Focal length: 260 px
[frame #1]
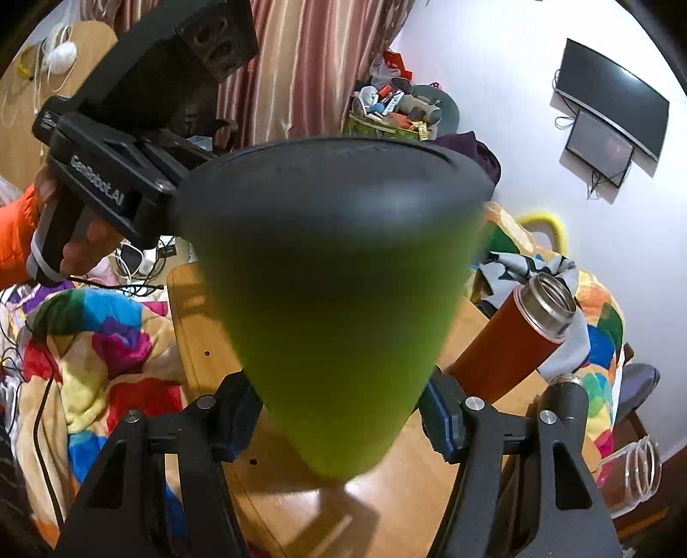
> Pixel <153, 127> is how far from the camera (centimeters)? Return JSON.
{"answer_cm": 11}
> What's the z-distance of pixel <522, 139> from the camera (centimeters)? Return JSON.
{"answer_cm": 120}
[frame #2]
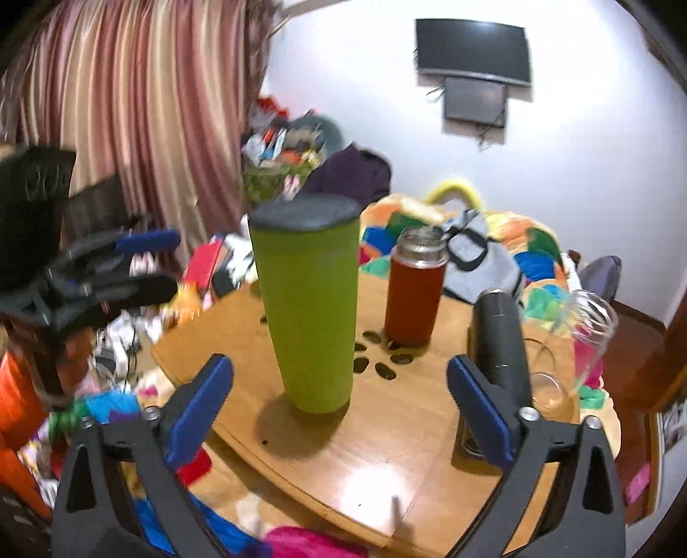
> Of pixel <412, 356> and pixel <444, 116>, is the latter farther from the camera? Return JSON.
{"answer": true}
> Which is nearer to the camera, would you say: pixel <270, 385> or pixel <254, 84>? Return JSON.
{"answer": "pixel <270, 385>"}
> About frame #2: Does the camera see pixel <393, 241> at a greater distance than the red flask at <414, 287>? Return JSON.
{"answer": true}
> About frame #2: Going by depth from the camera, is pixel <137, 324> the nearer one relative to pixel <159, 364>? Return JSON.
{"answer": false}
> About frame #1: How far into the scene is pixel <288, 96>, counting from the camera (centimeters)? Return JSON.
{"answer_cm": 141}
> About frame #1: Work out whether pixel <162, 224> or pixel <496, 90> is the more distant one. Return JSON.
{"answer": "pixel <496, 90>"}
